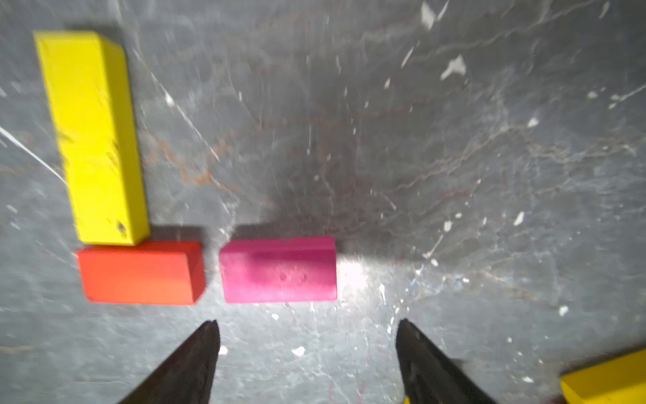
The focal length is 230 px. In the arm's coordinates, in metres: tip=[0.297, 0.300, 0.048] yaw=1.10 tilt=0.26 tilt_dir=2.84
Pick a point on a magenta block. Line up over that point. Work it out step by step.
Magenta block: pixel (272, 271)
Where the gripper would land: (316, 300)
Offset right in the picture ≈ -0.022 m
Offset up in the picture ≈ 0.015 m
Picture right, in the arm's axes = (cos(yaw), sin(yaw)) = (cos(1.10), sin(1.10)) = (0.454, 0.891)
Picture up, in the arm's axes = (-sin(yaw), cos(yaw)) = (-0.891, 0.454)
Move = offset right * picture right + offset up * picture up = -0.022 * (0.454, 0.891) + 0.015 * (-0.891, 0.454) = (-0.023, -0.013) m
Goal = tip + move = (0.297, 0.300) + (-0.023, -0.013) = (0.274, 0.287) m
Distance to move = sqrt((-0.023)^2 + (-0.013)^2) = 0.026 m
Lined up to begin with (within 0.02 m)? 0.026 >= 0.02, so no
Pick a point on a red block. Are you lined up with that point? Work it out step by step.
Red block: pixel (153, 272)
Where the gripper would land: (316, 300)
Offset right in the picture ≈ -0.083 m
Offset up in the picture ≈ 0.013 m
Picture right, in the arm's axes = (cos(yaw), sin(yaw)) = (cos(1.10), sin(1.10)) = (0.454, 0.891)
Picture up, in the arm's axes = (-sin(yaw), cos(yaw)) = (-0.891, 0.454)
Move = offset right * picture right + offset up * picture up = -0.083 * (0.454, 0.891) + 0.013 * (-0.891, 0.454) = (-0.049, -0.068) m
Goal = tip + move = (0.297, 0.300) + (-0.049, -0.068) = (0.248, 0.232) m
Distance to move = sqrt((-0.049)^2 + (-0.068)^2) = 0.084 m
Lined up (within 0.02 m)? 0.084 >= 0.02, so no
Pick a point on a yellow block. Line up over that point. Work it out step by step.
Yellow block: pixel (81, 61)
Where the gripper would land: (316, 300)
Offset right in the picture ≈ -0.098 m
Offset up in the picture ≈ 0.103 m
Picture right, in the arm's axes = (cos(yaw), sin(yaw)) = (cos(1.10), sin(1.10)) = (0.454, 0.891)
Picture up, in the arm's axes = (-sin(yaw), cos(yaw)) = (-0.891, 0.454)
Move = offset right * picture right + offset up * picture up = -0.098 * (0.454, 0.891) + 0.103 * (-0.891, 0.454) = (-0.136, -0.041) m
Goal = tip + move = (0.297, 0.300) + (-0.136, -0.041) = (0.161, 0.259) m
Distance to move = sqrt((-0.136)^2 + (-0.041)^2) = 0.142 m
Lined up to begin with (within 0.02 m)? 0.142 >= 0.02, so no
